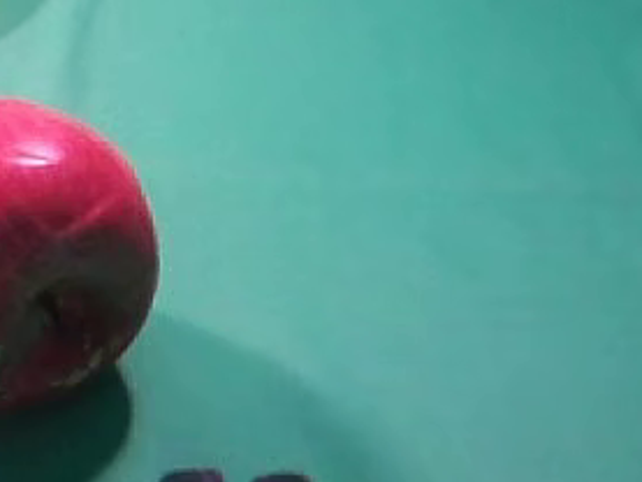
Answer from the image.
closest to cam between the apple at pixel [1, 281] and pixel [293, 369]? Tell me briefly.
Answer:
The apple at pixel [1, 281], by the look of it.
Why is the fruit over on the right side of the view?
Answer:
It's on the left side, not the right.
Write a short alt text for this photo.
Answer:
Red apple on a green surface
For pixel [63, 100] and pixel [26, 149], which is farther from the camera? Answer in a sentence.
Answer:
Pixel [63, 100] sits farther back.
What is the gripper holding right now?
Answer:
Nothing that can be seen
